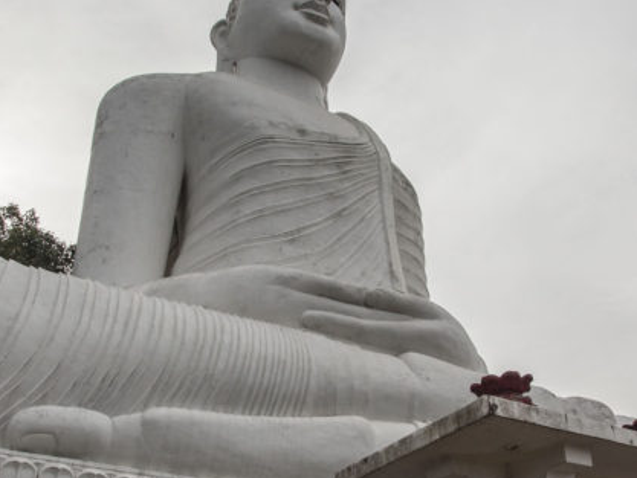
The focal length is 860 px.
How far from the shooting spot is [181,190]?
10772 mm

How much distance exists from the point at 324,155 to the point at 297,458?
465 centimetres

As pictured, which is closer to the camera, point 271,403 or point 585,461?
point 585,461

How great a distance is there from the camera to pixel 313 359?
312 inches

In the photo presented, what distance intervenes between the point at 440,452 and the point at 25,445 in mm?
3732

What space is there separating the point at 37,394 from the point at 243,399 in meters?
1.72

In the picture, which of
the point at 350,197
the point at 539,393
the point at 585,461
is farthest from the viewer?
the point at 350,197

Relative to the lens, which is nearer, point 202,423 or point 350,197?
point 202,423

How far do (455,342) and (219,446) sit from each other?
3.51 meters

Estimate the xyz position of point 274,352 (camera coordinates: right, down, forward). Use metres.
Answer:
(-0.40, 1.03, 7.73)

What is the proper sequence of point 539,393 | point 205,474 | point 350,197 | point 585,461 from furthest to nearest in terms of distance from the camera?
1. point 350,197
2. point 539,393
3. point 205,474
4. point 585,461

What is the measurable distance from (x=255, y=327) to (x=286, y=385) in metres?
0.64

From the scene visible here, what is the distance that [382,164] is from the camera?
11222 millimetres

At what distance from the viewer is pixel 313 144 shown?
10.7 m

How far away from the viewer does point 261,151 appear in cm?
1041

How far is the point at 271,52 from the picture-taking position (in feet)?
39.7

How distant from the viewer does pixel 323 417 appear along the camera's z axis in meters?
7.72

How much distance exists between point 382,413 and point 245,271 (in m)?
2.08

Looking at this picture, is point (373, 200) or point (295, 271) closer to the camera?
point (295, 271)

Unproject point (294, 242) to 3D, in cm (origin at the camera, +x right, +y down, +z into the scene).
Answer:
(-27, 5, 984)

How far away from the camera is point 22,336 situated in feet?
22.4

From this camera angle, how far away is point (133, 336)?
7.22 meters

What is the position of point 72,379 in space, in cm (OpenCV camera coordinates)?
(-196, 113, 684)
